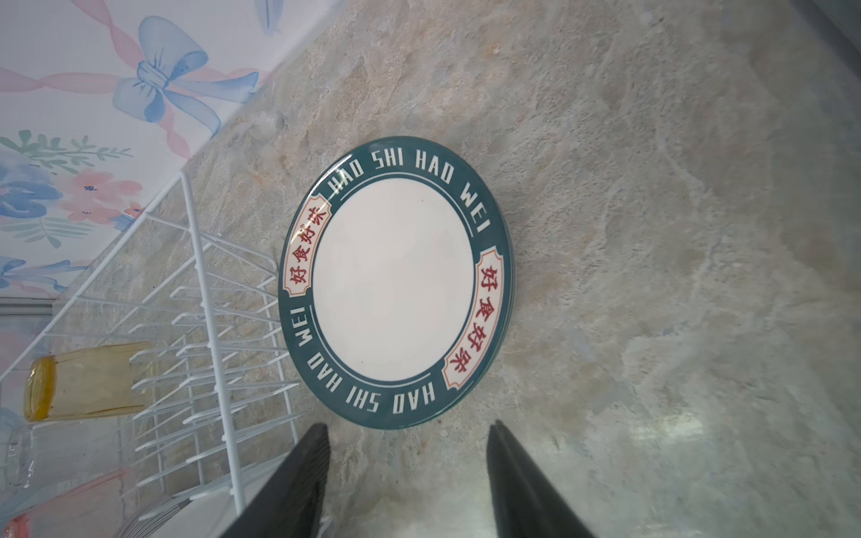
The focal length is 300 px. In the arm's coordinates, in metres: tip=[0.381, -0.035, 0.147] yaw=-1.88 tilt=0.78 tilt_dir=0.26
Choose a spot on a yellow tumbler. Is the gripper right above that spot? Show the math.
Yellow tumbler: pixel (84, 379)
Spot straight below the gripper: (494, 376)
Gap right in the picture ≈ -0.420 m
Gap up in the picture ≈ -0.021 m
Picture right, in the arm's axes = (cos(yaw), sin(yaw)) = (cos(-1.88), sin(-1.88)) = (-0.304, -0.953)
Picture up, in the arm's axes = (-sin(yaw), cos(yaw)) = (0.953, -0.304)
Move = gap right × picture right + gap up × picture up = -0.420 × (-0.304, -0.953) + (-0.021) × (0.953, -0.304) = (0.108, 0.407) m
Target = tip + move = (0.381, -0.035) + (0.108, 0.407) = (0.489, 0.372) m
Distance to move = √(0.108² + 0.407²) = 0.421 m
Lined up (within 0.02 m)? 0.421 ≥ 0.02, so no
